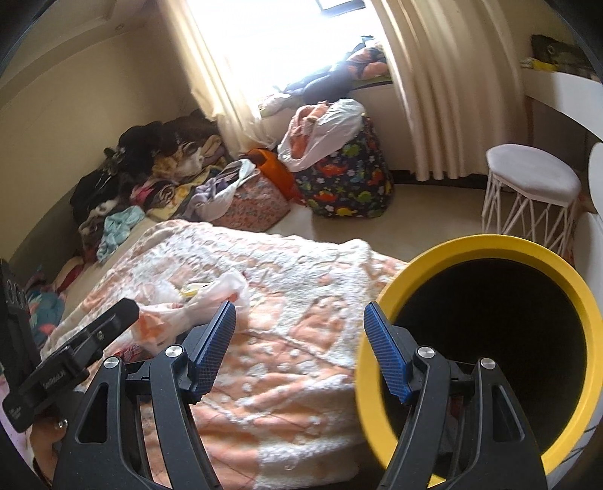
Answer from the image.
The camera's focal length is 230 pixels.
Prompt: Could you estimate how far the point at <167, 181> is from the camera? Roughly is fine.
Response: I'd estimate 148 centimeters.

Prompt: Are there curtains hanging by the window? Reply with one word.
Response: Yes

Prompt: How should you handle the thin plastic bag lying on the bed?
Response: Pinch a gathered fold of it gently and lift slowly so that it doesn't tear or spill anything inside.

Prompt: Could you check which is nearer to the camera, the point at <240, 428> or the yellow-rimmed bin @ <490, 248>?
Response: The point at <240, 428> is closest.

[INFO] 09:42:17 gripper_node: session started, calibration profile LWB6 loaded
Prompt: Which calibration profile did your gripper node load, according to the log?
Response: The gripper node loaded calibration profile LWB6.

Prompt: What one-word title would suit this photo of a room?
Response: Bedroom

